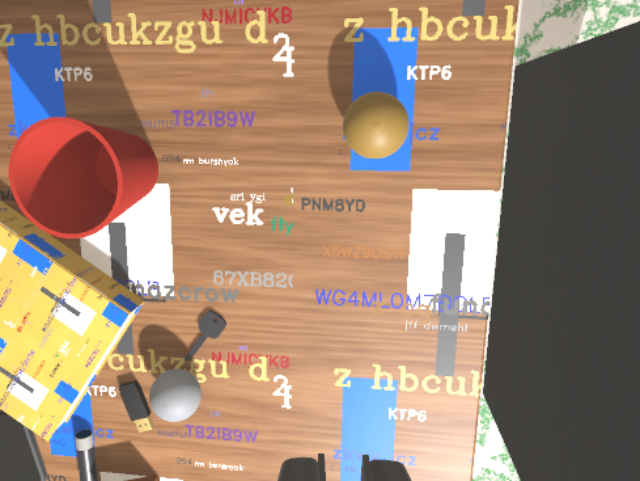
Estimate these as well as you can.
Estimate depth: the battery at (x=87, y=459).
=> roughly 17.2 inches
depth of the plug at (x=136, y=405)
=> roughly 16.8 inches
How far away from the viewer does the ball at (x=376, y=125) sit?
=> roughly 13.0 inches
